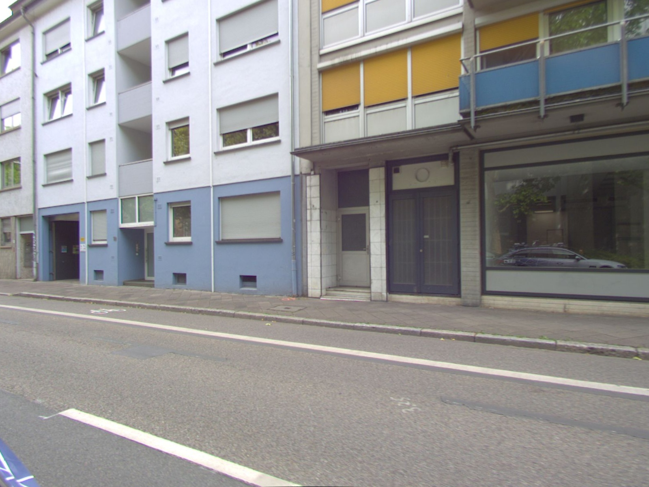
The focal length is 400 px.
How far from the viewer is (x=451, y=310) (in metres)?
8.75

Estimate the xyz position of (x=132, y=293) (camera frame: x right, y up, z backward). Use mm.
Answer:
(-6520, -1644, -13533)

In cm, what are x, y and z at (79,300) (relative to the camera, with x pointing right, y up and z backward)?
(-776, -176, -1261)

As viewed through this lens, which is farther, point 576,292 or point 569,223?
point 569,223

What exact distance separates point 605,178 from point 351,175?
819cm

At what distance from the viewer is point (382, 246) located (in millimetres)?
9942

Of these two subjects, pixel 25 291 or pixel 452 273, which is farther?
pixel 25 291

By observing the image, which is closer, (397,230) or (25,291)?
(397,230)

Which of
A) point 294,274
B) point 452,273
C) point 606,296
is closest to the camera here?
point 606,296

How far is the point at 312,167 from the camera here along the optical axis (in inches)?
429

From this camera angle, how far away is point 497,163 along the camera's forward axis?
8.79 m

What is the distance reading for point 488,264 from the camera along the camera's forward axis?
8.88 metres

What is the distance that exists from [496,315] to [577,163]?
3453mm

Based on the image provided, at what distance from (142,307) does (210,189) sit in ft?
13.5

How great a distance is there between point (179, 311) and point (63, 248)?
1292 centimetres

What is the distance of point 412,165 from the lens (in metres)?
9.71

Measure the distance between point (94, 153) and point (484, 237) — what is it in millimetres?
15450

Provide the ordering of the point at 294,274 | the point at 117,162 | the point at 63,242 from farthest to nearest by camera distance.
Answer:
1. the point at 63,242
2. the point at 117,162
3. the point at 294,274

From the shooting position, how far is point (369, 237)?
437 inches

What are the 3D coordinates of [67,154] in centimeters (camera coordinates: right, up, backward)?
(-1130, 378, -1749)

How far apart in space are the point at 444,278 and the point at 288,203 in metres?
4.65

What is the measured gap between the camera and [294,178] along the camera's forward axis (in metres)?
11.1

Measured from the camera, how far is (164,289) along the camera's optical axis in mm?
14006
